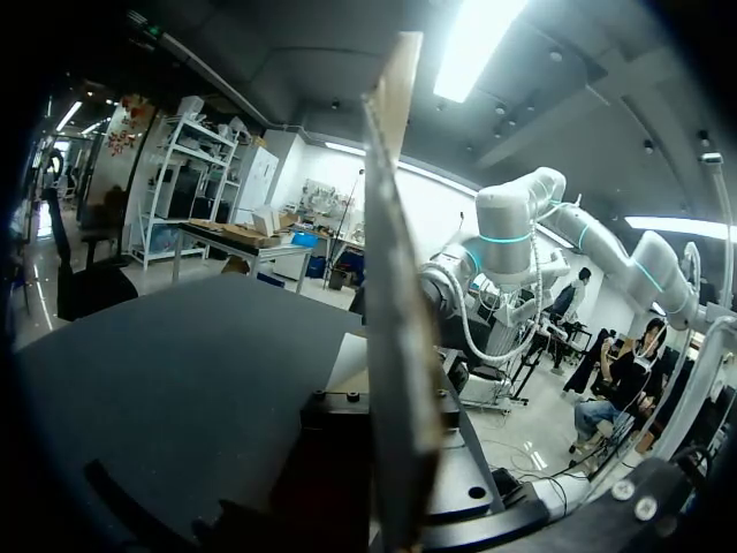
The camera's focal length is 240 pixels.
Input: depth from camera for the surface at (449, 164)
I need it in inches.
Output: I'd say 163.9 in.
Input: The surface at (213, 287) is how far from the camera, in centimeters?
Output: That's 53.9 cm.
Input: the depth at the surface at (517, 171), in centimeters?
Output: It's roughly 391.3 cm from the lens.
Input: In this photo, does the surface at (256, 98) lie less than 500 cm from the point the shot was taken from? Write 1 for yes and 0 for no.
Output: 1
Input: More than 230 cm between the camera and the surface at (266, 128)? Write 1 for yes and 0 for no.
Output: 1
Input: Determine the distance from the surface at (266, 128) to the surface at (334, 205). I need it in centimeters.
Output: My estimate is 216.9 cm.
